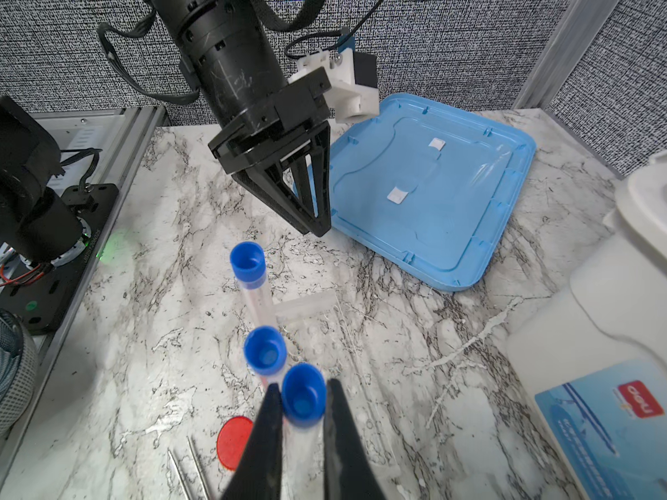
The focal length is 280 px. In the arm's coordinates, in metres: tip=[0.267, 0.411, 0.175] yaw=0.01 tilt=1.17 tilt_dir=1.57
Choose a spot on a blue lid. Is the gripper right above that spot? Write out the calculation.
Blue lid: at (301, 393)
Going straight down, the gripper lands at: (294, 399)
Offset right in the picture ≈ 0.003 m
Offset up in the picture ≈ 0.000 m
Picture right, in the arm's axes = (cos(yaw), sin(yaw)) = (cos(0.01), sin(0.01)) = (1.000, 0.010)
Picture up, in the arm's axes = (-sin(yaw), cos(yaw)) = (-0.010, 1.000)
Move = offset right × picture right + offset up × picture up = 0.003 × (1.000, 0.010) + 0.000 × (-0.010, 1.000) = (0.003, 0.000) m
New position = tip + move = (0.267, 0.411) + (0.003, 0.000) = (0.270, 0.411) m
Length of the move = √(0.003² + 0.000²) = 0.003 m
Lined up (within 0.02 m)? 0.003 < 0.02, so yes
